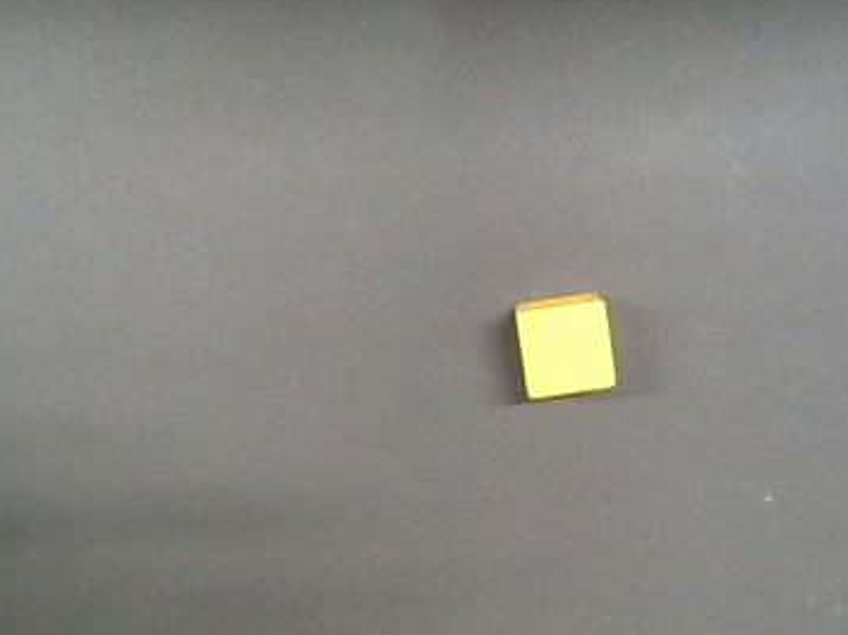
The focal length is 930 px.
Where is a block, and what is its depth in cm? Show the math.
Location: (564, 331)
Edges: (559, 297), (572, 394)
Apparent size = √((572 - 559)² + (394 - 297)²) = 98 px
True size ≈ 5.5 cm
Distance = focal length × true size / apparent size = 930 × 5.5 / 98 = 52.2 cm
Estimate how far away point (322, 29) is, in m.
0.55
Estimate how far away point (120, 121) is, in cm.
56.3
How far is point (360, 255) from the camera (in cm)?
56.9
